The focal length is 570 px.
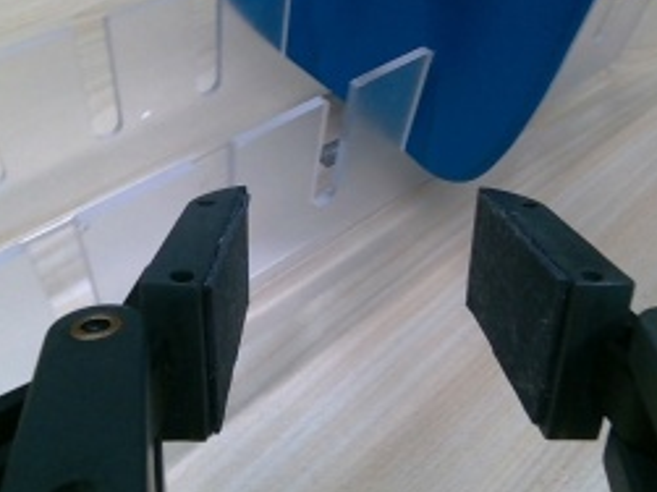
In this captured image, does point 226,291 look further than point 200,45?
No

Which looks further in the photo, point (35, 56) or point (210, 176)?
point (35, 56)

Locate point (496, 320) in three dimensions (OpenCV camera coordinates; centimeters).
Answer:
(3.0, 1.3, 10.3)

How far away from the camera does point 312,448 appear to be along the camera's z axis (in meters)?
0.16

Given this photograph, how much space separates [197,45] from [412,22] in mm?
74

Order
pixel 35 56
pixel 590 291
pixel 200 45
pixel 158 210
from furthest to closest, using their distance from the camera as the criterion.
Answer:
pixel 200 45 > pixel 35 56 > pixel 158 210 > pixel 590 291

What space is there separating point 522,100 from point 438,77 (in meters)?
0.03

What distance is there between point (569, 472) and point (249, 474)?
0.09 m

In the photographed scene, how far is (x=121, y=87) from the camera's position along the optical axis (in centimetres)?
18.3

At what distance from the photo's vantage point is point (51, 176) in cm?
18.8

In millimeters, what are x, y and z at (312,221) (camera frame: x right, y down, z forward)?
(-5, -8, 190)

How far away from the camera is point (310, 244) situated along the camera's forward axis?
0.20 meters

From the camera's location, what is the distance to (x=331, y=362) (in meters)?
0.18

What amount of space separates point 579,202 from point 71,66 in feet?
0.62

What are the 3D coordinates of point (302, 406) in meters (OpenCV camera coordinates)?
(-0.008, 0.048, 0.171)

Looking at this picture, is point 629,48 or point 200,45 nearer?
point 200,45

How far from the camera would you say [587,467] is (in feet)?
0.55

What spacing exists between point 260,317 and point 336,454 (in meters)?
0.05

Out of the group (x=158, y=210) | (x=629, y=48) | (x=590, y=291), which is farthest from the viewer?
(x=629, y=48)

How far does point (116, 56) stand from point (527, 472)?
17.4cm

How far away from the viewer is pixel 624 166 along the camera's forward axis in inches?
9.37

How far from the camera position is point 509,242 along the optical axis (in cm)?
9.6

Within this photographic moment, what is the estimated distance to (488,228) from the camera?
0.347 feet
